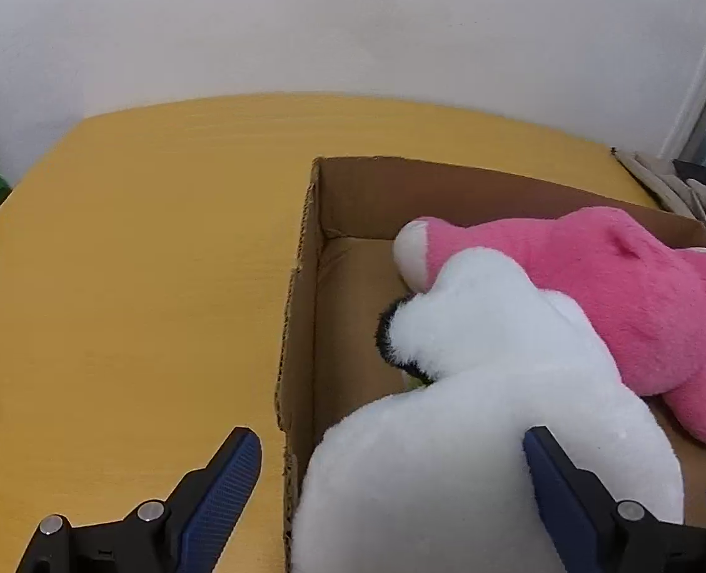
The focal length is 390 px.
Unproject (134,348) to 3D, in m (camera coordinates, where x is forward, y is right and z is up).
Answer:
(0.242, -0.158, -0.040)

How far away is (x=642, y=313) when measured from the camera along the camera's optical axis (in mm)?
178

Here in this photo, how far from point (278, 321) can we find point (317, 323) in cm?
2.9

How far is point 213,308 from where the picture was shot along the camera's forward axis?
271 mm

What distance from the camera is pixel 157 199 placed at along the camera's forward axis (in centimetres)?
36.6

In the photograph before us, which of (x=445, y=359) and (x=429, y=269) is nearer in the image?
(x=445, y=359)

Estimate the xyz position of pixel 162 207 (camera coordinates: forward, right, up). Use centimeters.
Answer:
(35.6, -19.6, 8.5)

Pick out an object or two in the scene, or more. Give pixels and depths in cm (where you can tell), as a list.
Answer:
- cardboard box (316, 281)
- pink plush toy (635, 293): 18.2 cm
- yellow table (122, 281): 28.4 cm
- white plush toy (479, 493)

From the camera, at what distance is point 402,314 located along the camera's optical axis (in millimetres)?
149

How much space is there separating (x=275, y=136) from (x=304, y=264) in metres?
0.328

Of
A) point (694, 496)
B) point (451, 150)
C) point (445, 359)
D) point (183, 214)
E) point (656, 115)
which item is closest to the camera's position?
point (445, 359)

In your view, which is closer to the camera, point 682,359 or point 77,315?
point 682,359

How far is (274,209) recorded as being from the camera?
1.182 ft

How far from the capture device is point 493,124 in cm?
60.2

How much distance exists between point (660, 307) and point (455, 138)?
423 mm

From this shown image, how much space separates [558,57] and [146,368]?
0.782 meters

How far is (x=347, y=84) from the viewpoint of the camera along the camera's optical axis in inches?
23.66

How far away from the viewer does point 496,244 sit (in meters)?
0.248
